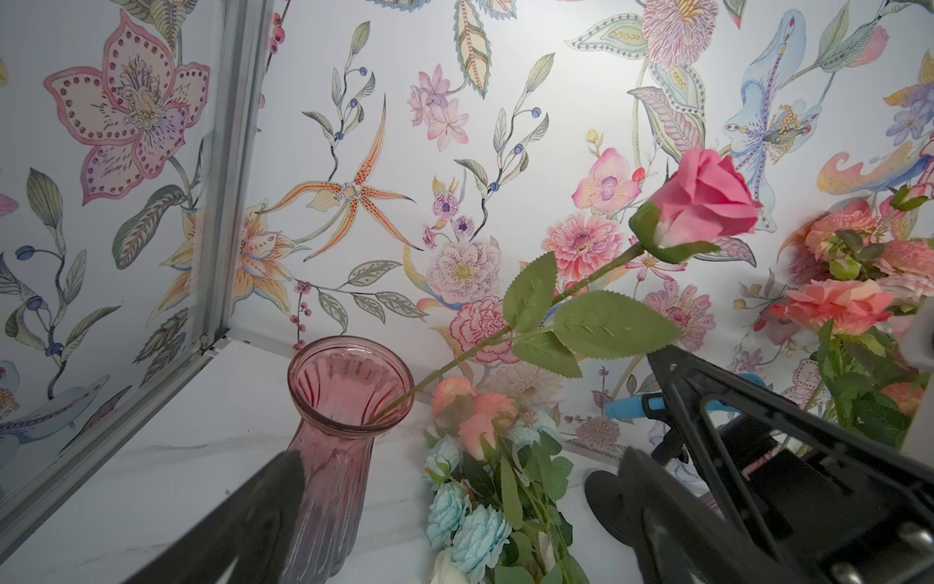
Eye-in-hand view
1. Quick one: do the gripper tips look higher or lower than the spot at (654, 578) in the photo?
Higher.
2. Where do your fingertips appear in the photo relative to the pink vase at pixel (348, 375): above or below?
Below.
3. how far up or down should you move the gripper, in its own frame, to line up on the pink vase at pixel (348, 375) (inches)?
4.1 inches down.
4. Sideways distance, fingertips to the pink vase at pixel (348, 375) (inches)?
3.8 inches left.
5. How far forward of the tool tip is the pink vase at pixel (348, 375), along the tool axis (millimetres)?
155 millimetres forward.
